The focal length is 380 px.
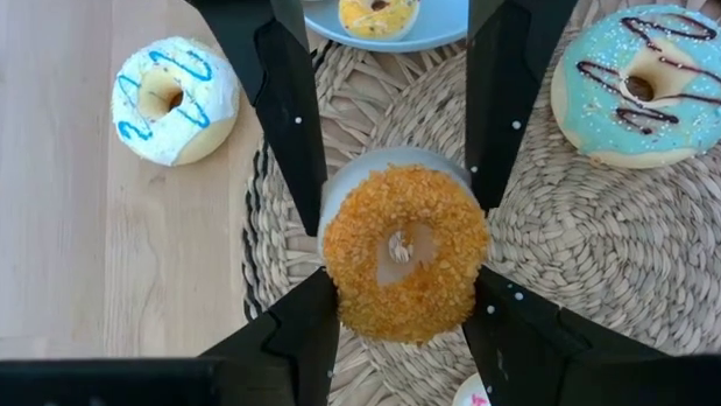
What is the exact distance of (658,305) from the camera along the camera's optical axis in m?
0.186

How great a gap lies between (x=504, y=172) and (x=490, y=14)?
0.036m

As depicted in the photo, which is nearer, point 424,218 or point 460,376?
point 424,218

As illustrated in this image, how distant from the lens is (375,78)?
0.234 metres

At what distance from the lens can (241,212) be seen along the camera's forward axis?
243 millimetres

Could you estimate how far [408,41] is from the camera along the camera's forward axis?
0.206 metres

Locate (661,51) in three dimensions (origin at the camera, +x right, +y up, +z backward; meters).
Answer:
(0.143, 0.072, -0.178)

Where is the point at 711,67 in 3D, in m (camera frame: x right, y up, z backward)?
(0.161, 0.062, -0.172)

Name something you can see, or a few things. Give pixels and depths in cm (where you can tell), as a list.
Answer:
- yellow donut (376, 11): 21.5 cm
- orange-crumbed donut (407, 252)

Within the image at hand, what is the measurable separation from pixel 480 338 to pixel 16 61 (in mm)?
394

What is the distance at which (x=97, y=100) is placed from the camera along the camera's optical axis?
27.8cm

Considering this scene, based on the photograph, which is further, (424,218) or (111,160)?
(111,160)

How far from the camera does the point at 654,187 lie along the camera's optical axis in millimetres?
195

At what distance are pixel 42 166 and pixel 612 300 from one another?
0.386 metres

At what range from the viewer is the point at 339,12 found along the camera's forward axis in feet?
0.727

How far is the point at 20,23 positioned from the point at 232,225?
254 mm

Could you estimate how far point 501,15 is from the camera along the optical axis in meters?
0.080

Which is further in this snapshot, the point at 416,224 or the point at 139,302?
the point at 139,302
